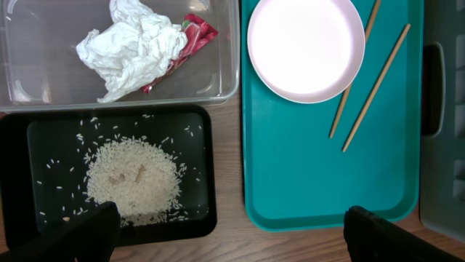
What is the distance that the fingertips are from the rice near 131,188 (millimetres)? 301
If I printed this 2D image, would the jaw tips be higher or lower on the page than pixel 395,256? higher
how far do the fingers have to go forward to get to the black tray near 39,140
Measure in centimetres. 22.1
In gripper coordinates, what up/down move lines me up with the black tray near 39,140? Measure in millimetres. 85 down
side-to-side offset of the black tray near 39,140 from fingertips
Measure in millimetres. 275 left
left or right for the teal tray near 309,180 right
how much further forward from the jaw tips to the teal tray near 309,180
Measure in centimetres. 24.3
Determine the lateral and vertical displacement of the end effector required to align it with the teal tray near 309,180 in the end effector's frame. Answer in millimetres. 125 right / 171 down
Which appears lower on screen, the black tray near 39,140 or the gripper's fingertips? the gripper's fingertips
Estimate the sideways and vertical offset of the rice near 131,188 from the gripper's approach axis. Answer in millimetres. 151 left / 158 down
